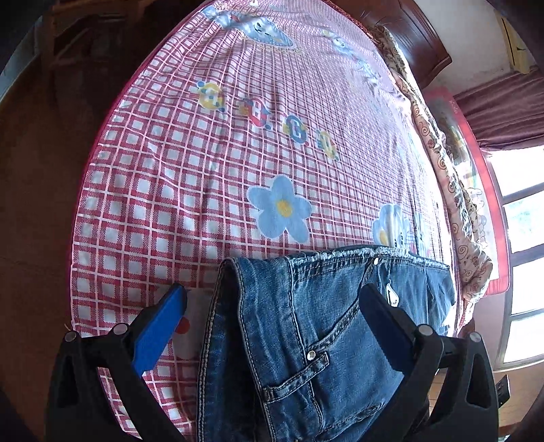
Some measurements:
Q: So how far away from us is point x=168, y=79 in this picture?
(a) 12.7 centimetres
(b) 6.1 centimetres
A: a
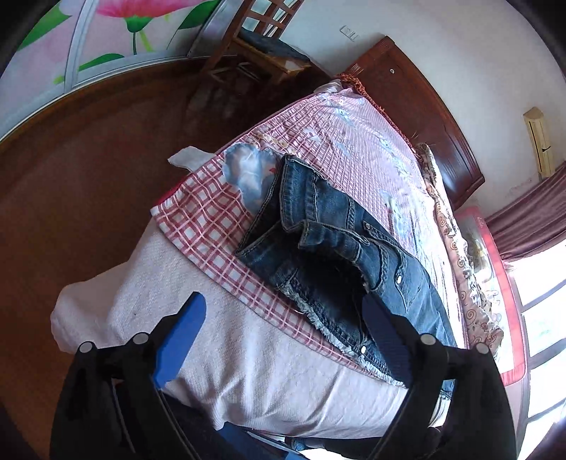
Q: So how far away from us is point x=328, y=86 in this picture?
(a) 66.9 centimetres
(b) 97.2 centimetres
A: b
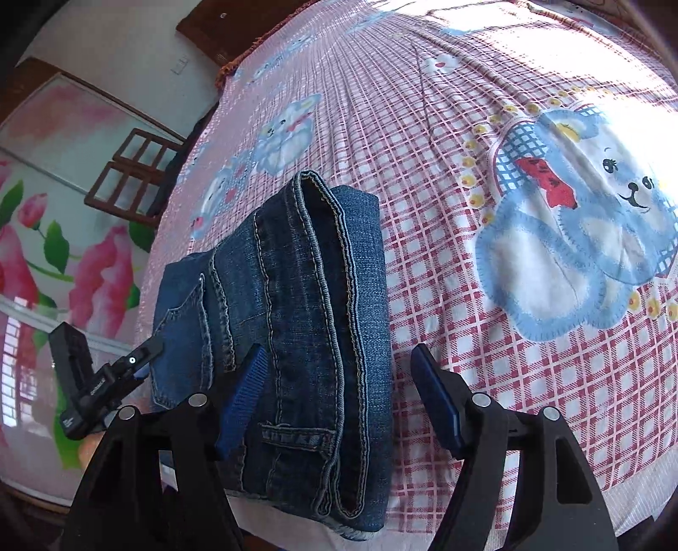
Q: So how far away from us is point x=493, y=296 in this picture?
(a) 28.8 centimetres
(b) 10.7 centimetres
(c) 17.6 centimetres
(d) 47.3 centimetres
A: b
